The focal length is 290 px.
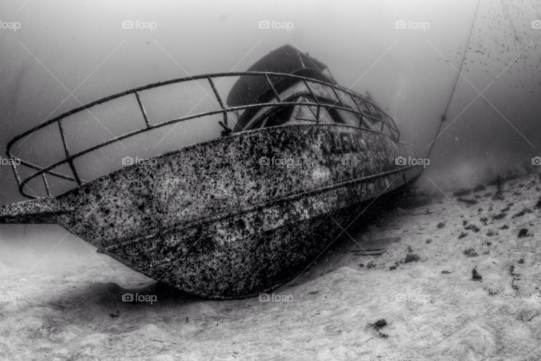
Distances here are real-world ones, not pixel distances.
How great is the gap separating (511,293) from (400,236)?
9.05 feet

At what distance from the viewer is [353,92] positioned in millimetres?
7444

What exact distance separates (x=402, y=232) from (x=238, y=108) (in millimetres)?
4034

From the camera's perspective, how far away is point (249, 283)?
4.11 m

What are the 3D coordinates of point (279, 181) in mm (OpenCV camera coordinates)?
(122, 5, 4158)

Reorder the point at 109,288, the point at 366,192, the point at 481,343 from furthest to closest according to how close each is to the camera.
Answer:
the point at 366,192
the point at 109,288
the point at 481,343

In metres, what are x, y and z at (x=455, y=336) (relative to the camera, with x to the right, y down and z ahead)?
(1.41, 1.19, 2.28)

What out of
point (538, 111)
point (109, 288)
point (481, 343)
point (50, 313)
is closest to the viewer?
point (481, 343)

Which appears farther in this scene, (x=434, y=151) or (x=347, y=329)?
(x=434, y=151)

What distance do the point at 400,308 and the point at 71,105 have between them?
68.4 m

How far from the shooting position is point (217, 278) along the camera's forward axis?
153 inches

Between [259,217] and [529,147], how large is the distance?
58.6ft

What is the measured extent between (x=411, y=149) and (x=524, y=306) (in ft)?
24.0

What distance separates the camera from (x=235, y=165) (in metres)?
3.90

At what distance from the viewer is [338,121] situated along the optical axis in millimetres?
6477

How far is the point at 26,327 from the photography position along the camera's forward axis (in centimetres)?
302

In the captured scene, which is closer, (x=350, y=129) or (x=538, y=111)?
(x=350, y=129)

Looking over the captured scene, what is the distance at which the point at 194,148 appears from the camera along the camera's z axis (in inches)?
146

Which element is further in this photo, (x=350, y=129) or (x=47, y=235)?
(x=47, y=235)

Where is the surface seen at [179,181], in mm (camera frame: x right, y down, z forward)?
(-1153, 5, 3651)

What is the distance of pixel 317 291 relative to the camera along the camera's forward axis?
3.83 m

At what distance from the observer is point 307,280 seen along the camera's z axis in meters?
4.45

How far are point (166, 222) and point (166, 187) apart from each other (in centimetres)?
43
